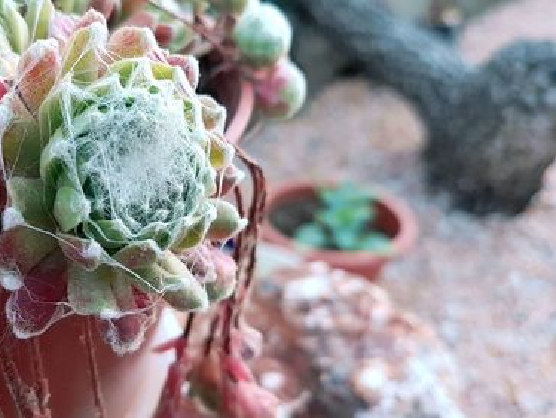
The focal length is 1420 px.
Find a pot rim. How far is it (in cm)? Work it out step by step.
Location: (378, 198)
Endpoints: (265, 210), (418, 231)
Size in the image = √((418 - 265)² + (231 - 210)²) = 154 px
Physical size ≈ 12.9 cm
Distance = focal length × physical size / size in the image = 1420 × 12.9 / 154 = 118.9 cm
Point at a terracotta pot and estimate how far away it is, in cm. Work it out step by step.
Location: (345, 261)
Endpoints: (266, 216), (414, 243)
Size in the image = √((414 - 266)² + (243 - 216)²) = 150 px
Physical size ≈ 12.4 cm
Distance = focal length × physical size / size in the image = 1420 × 12.4 / 150 = 117.4 cm
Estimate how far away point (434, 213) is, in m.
1.33
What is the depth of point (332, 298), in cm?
77.7
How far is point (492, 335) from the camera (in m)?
1.15
